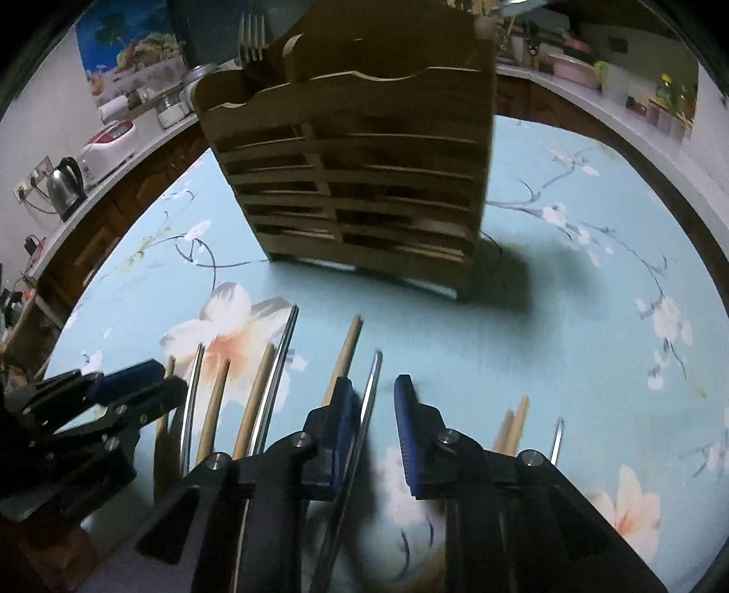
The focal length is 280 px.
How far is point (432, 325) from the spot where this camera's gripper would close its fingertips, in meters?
0.045

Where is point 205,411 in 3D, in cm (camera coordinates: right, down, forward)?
(-9.1, 5.4, 13.0)

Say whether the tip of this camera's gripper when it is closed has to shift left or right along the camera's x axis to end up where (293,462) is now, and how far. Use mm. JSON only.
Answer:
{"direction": "left", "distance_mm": 22}

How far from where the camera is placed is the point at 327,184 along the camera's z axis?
12.0 centimetres

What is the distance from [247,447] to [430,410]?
9.0 cm

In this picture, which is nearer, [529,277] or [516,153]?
[529,277]

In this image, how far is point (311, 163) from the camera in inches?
4.44

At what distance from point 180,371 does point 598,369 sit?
0.245 m

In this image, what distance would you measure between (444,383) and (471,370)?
0.049 feet

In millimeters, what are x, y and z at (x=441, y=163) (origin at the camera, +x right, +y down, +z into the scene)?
(27, -56, 93)

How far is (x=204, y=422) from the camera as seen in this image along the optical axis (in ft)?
0.411

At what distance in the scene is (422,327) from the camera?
0.469ft

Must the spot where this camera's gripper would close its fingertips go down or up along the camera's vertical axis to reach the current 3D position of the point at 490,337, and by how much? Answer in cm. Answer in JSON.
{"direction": "up", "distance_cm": 2.4}

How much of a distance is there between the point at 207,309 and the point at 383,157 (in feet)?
0.499

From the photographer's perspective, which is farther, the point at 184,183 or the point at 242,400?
the point at 184,183

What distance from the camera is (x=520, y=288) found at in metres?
0.148

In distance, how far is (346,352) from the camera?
140 mm

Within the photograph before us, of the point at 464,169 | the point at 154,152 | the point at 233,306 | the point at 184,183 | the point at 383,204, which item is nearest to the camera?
the point at 464,169

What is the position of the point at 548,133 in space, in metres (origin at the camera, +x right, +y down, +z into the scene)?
(0.272, -0.273, 0.296)

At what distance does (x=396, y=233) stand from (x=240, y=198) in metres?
0.100

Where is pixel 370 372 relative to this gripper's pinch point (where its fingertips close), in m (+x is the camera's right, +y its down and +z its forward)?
(-0.001, -0.008, 0.003)

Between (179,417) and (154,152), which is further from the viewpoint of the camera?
(154,152)

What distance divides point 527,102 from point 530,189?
1.004 meters

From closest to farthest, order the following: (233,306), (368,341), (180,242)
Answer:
1. (368,341)
2. (233,306)
3. (180,242)

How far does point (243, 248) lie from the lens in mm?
206

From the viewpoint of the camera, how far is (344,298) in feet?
0.529

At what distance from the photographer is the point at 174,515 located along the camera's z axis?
1.64 inches
